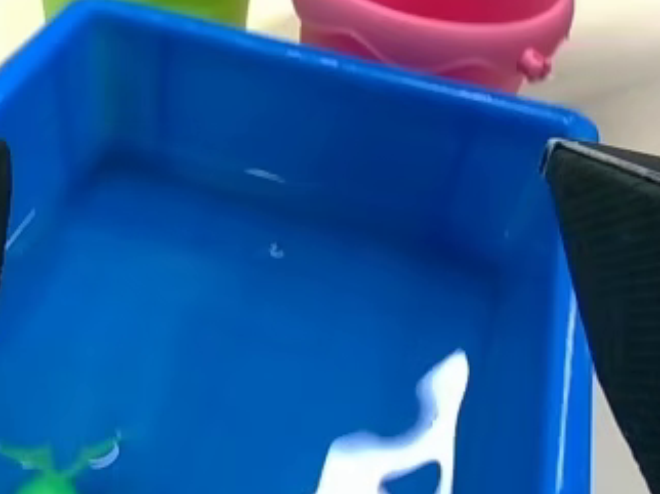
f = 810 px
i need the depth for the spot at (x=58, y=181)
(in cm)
29.1 cm
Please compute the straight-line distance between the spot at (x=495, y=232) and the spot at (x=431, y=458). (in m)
0.087 m
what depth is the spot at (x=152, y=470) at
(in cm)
22.4 cm
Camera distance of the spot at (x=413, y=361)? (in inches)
10.7 in
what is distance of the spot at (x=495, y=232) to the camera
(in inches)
11.5 in
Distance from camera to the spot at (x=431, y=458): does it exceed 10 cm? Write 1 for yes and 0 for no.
1
